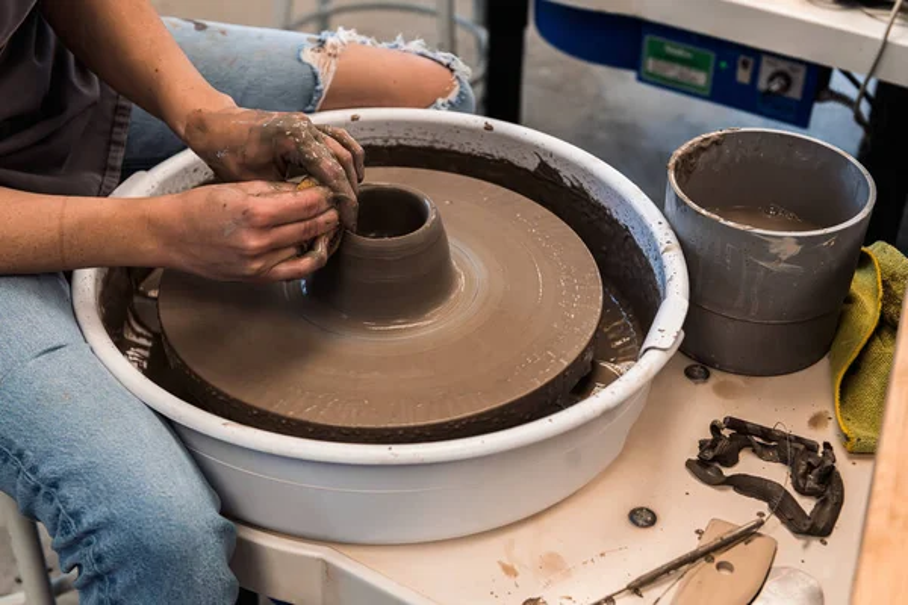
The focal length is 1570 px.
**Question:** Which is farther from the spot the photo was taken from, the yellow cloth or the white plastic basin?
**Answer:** yellow cloth

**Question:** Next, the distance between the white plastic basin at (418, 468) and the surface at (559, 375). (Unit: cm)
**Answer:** 16.0

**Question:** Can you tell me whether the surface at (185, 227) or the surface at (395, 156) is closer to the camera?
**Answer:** surface at (185, 227)

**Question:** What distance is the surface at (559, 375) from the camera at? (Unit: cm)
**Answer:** 113.9

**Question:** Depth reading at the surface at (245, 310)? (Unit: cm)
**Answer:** 118.5

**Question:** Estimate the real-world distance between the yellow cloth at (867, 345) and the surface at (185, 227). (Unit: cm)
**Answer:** 52.0

